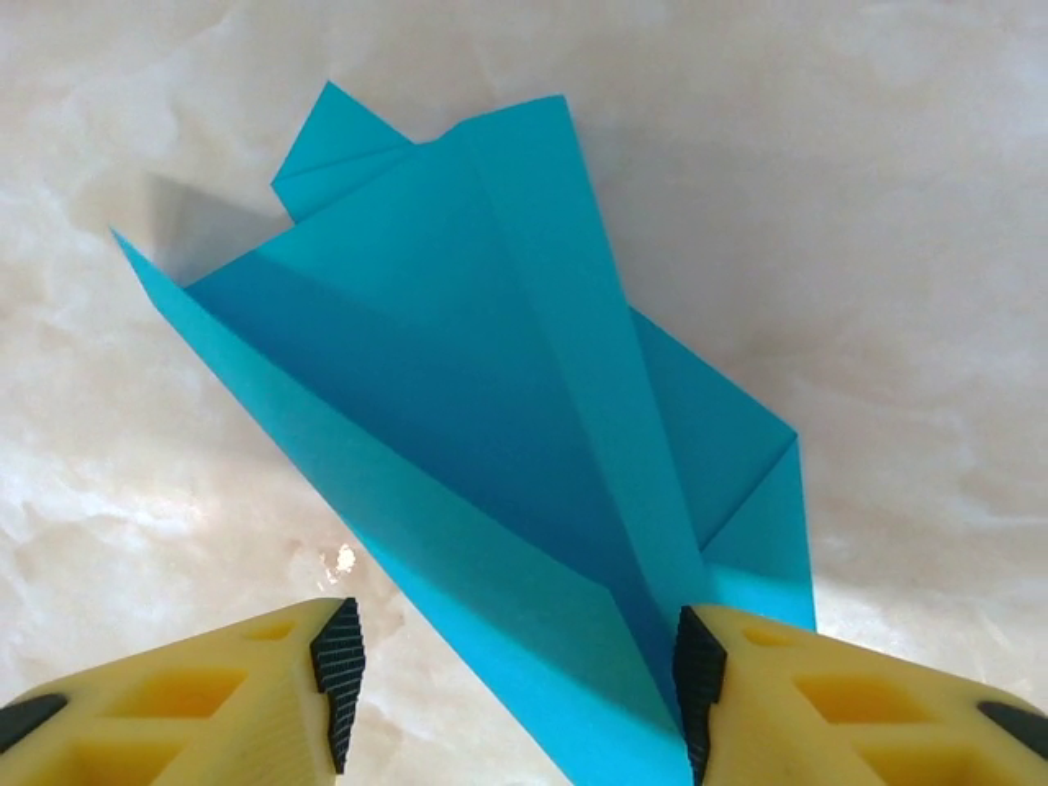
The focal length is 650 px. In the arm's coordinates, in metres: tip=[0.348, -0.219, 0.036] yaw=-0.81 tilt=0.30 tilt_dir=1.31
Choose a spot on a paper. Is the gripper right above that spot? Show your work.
Paper: at (547, 470)
Going straight down, the gripper lands at: (536, 572)
Error right in the image ~ 0.002 m
Error up in the image ~ 0.019 m
Image right, in the arm's axes = (cos(yaw), sin(yaw)) = (cos(-0.81), sin(-0.81)) = (0.689, -0.724)
Image up, in the arm's axes = (-sin(yaw), cos(yaw)) = (0.724, 0.689)
Move = error right * image right + error up * image up = 0.002 * (0.689, -0.724) + 0.019 * (0.724, 0.689) = (0.015, 0.012) m
New position = tip + move = (0.348, -0.219) + (0.015, 0.012) = (0.363, -0.207) m
Distance to move = sqrt(0.015**2 + 0.012**2) = 0.019 m
Lined up (within 0.02 m)? 0.019 < 0.02, so yes
